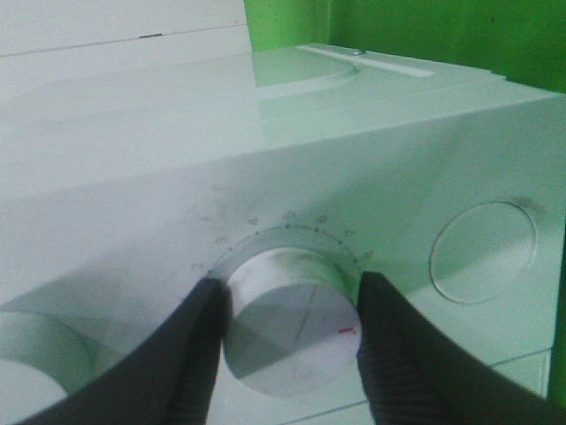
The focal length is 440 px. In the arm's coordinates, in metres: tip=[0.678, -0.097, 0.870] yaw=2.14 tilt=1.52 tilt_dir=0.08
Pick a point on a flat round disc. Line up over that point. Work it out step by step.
Flat round disc: pixel (482, 251)
Spot straight below the gripper: (284, 311)
Offset right in the image ≈ -0.010 m, after correcting for the viewing angle (in raw pixels, the point is right of the landing spot)
Offset up in the image ≈ -0.009 m, after correcting for the viewing angle (in raw pixels, the point is above the landing spot)
Image right, in the arm's axes = (cos(yaw), sin(yaw)) = (cos(2.14), sin(2.14)) = (-0.539, 0.842)
Image up, in the arm's axes = (-sin(yaw), cos(yaw)) = (-0.842, -0.539)
Move = offset right × image right + offset up × image up = -0.010 × (-0.539, 0.842) + (-0.009) × (-0.842, -0.539) = (0.013, -0.004) m
Goal = tip + move = (0.678, -0.097) + (0.013, -0.004) = (0.691, -0.101) m
Distance to move = √(0.013² + (-0.004)²) = 0.014 m
Already lined up (within 0.02 m)? 0.014 < 0.02, so yes
